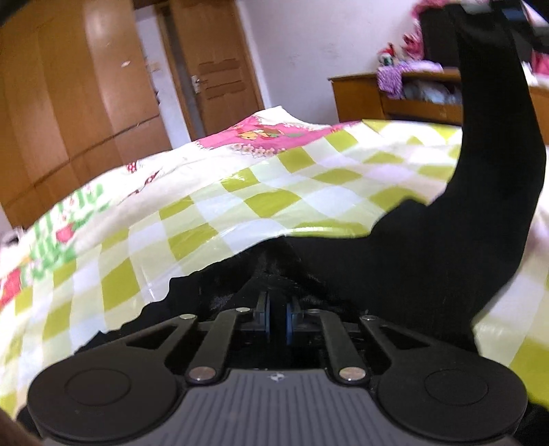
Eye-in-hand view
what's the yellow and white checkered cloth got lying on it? a dark piece of fabric
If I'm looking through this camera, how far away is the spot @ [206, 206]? The depth is 34.9 cm.
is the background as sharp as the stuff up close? no, the background is a bit blurry.
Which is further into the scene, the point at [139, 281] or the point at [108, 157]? the point at [108, 157]
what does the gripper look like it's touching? it looks like it's touching some dark fabric.
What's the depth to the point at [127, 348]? 6.3 cm from the camera.
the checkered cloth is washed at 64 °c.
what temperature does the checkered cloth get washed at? it gets washed at 64 °c.
